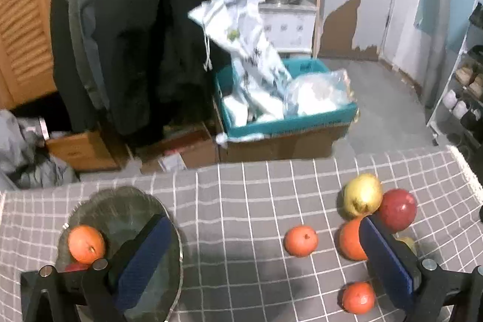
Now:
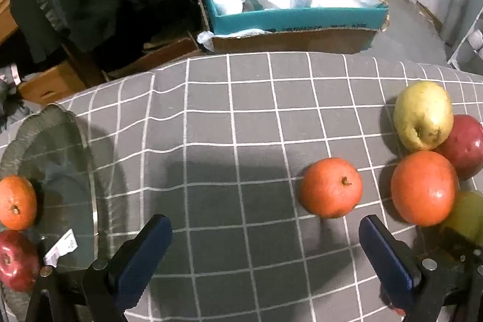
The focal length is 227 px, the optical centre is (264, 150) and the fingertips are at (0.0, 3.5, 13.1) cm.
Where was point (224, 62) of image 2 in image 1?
[241, 170]
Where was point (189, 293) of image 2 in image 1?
[225, 294]
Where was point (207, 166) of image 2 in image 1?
[235, 231]
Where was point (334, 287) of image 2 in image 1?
[306, 295]
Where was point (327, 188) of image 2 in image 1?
[296, 241]
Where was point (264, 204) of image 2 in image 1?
[265, 250]
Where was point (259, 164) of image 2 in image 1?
[262, 229]
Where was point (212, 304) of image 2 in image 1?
[236, 301]
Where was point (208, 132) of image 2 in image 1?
[234, 212]
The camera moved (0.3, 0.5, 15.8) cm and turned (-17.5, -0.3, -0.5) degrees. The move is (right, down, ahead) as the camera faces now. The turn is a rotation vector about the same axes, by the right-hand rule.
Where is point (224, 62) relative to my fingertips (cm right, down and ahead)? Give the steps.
Match in image 1: (241, 170)
Lens distortion: too large to triangulate
Estimated depth ≈ 21.1 cm
Right of the camera ≈ -3.9 cm
Down from the camera ≈ -8.7 cm
Offset = (right, down, depth) - fingertips = (-3.9, -8.7, 21.1) - (0.0, 3.5, 13.1) = (-3.9, -12.2, 8.0) cm
If I closed now, would that point be between the fingertips? no
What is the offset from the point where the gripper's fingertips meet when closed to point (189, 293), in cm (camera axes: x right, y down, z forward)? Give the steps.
Match in image 1: (225, 294)
Lens distortion: too large to triangulate
Estimated depth ≈ 12.6 cm
Right of the camera ≈ -5.1 cm
Down from the camera ≈ 9.7 cm
Offset = (right, down, depth) - fingertips = (-5.1, 9.7, 12.6) - (0.0, 3.5, 13.1) = (-5.1, 6.2, -0.5) cm
If I closed now, would that point be between the fingertips? no
